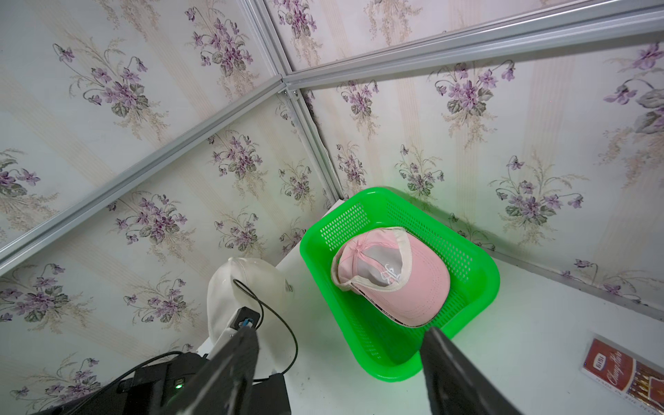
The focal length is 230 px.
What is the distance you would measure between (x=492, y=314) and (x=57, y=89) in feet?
2.711

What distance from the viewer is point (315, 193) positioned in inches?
31.76

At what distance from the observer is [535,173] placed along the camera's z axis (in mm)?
372

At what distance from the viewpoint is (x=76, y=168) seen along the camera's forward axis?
42.3 cm

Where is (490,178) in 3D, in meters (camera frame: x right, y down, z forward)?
(0.288, -0.048, 0.428)

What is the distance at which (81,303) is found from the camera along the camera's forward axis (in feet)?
1.552

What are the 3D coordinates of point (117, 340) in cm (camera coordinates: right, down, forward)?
(-49.4, 28.4, 52.7)

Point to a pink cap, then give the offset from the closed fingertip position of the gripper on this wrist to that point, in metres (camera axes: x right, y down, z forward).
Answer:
(402, 277), offset (0.146, 0.092, 0.406)

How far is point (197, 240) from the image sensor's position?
1.945 ft

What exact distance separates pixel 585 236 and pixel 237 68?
747mm

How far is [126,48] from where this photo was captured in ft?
1.406

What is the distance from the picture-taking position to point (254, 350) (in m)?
0.086

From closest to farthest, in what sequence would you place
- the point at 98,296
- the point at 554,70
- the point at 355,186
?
the point at 554,70 < the point at 98,296 < the point at 355,186

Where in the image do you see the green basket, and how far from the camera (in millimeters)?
(312,251), 581 millimeters

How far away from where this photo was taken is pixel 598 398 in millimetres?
303

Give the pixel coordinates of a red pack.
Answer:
(618, 370)

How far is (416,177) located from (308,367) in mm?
448

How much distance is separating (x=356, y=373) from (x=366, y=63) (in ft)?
1.691

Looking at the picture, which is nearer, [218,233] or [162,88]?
[162,88]

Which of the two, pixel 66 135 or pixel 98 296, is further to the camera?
pixel 98 296
